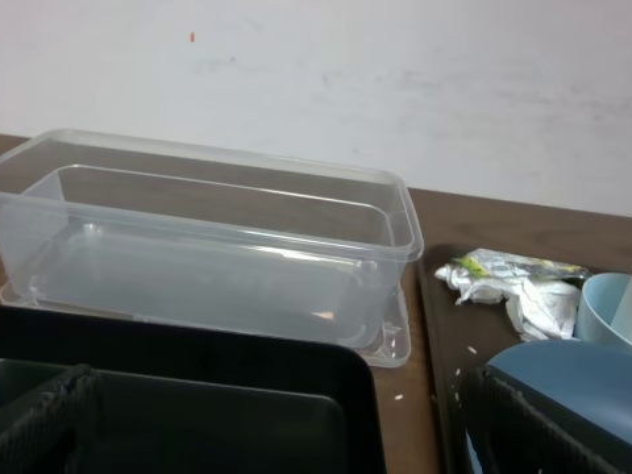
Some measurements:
Question: I'd like the distance from the camera to the black tray seen at (245, 403). Answer in millimetres.
Answer: About 280 mm

Question: How far should you strafe to line up with the black tray seen at (245, 403)? Answer in millimetres.
Answer: 24 mm to the left

Question: How much up or down, in gripper terms, separates the jaws' aim from the black tray seen at (245, 403)? Answer in millimetres.
Answer: 149 mm down

